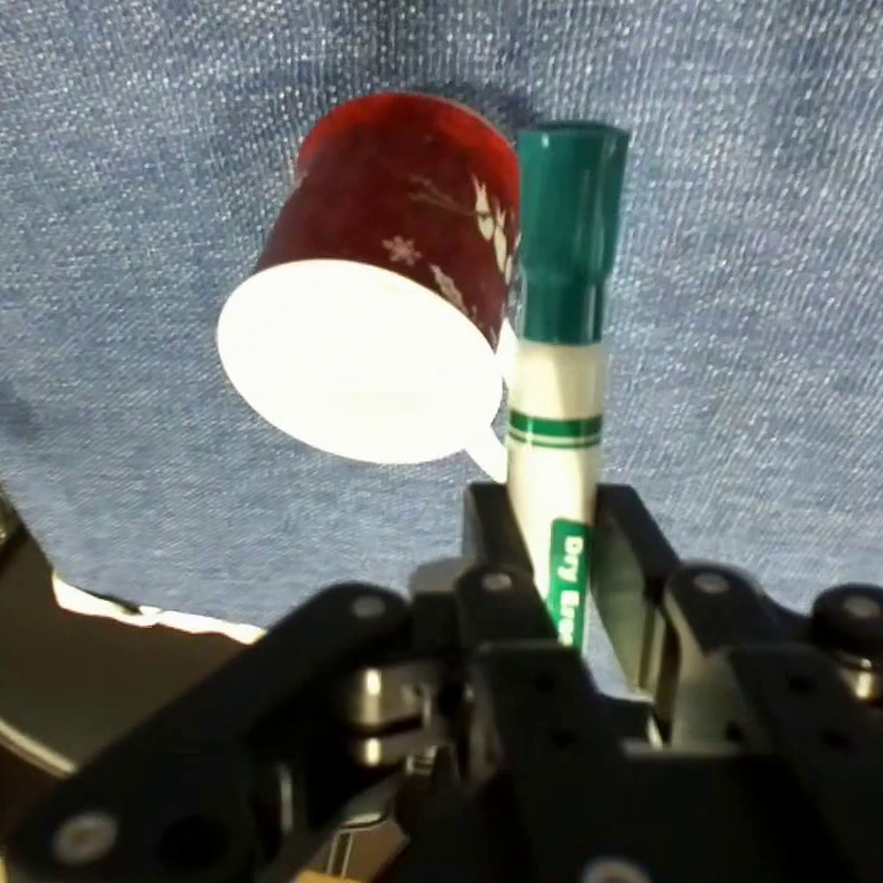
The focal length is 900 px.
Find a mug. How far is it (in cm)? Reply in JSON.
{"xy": [363, 341], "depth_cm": 27.8}
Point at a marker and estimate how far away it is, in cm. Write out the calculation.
Position in the image: (570, 151)
Edge pixels: (512, 380), (604, 388)
Apparent span = sqrt((604 - 512)**2 + (388 - 380)**2) = 92 px
Physical span ~ 1.6 cm
Distance = focal length * physical span / apparent span = 900 * 1.6 / 92 = 15.7 cm
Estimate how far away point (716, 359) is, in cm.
36.5
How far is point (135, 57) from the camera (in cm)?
31.5
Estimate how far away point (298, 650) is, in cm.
11.0
